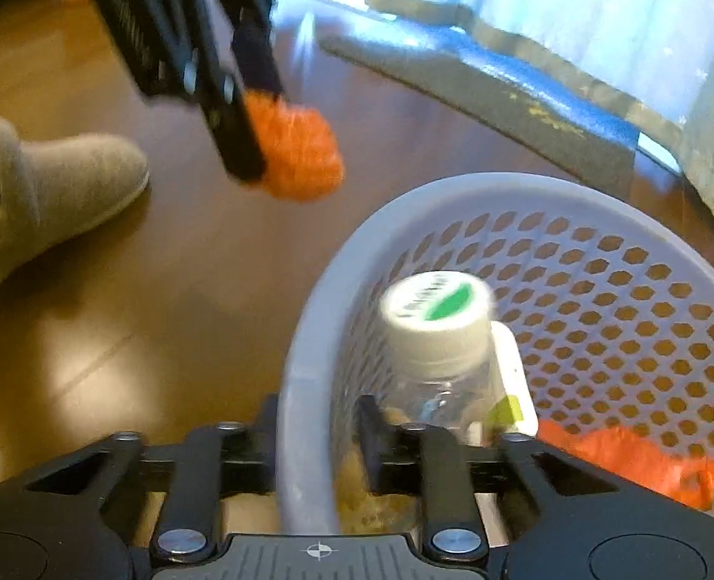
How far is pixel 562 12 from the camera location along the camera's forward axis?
2.518 ft

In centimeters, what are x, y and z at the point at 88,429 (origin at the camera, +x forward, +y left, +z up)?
(29.4, 20.0, -10.8)

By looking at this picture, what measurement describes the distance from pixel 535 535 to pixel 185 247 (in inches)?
16.45

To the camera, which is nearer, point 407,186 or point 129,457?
point 129,457

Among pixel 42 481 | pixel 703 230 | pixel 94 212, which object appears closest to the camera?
pixel 42 481

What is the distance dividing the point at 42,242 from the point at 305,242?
0.262 metres

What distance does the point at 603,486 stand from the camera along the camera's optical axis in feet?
0.223

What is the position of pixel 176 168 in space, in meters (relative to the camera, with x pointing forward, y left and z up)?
(0.489, 0.207, 0.141)

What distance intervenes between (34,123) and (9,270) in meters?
0.297

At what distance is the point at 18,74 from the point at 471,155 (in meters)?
0.783

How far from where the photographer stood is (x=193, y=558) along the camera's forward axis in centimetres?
4.9

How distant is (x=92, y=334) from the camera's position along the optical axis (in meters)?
0.342

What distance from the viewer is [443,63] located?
33.05 inches

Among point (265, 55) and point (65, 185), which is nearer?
point (265, 55)

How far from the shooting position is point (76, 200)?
378 mm

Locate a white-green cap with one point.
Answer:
[436, 324]

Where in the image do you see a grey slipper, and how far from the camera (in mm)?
(25,210), 322 mm

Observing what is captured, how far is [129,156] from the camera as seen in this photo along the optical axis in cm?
43.1

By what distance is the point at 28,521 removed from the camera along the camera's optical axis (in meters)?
0.047
